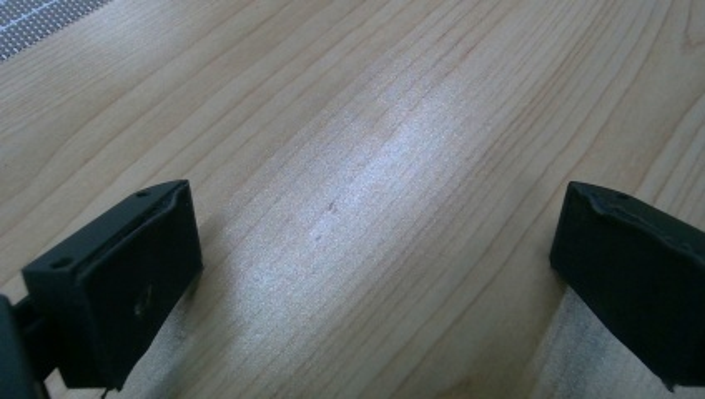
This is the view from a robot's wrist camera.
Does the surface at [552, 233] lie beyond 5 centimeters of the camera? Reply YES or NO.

YES

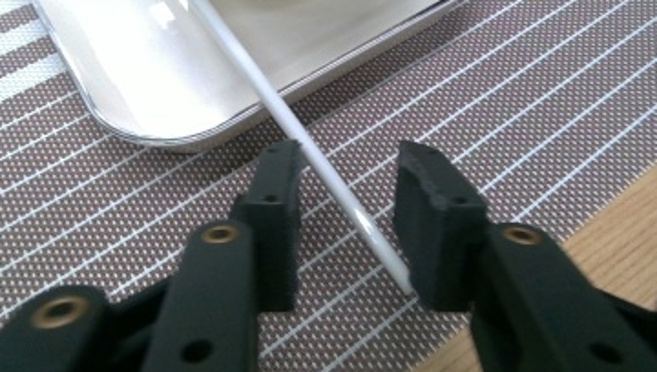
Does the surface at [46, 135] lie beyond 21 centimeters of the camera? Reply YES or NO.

NO

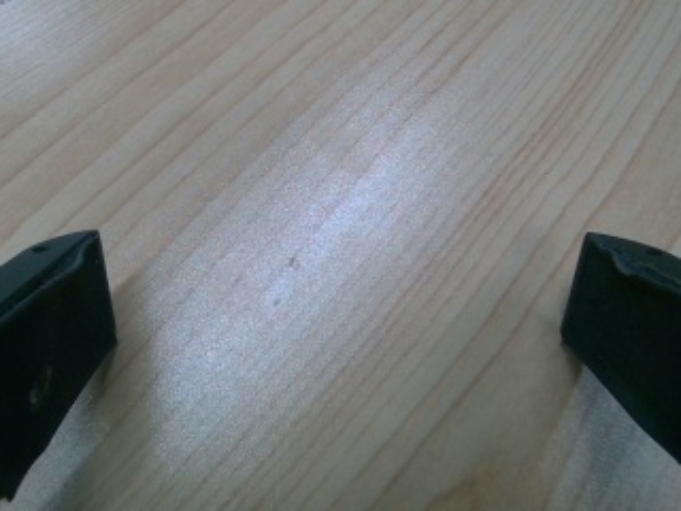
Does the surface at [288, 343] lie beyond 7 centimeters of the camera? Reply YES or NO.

YES

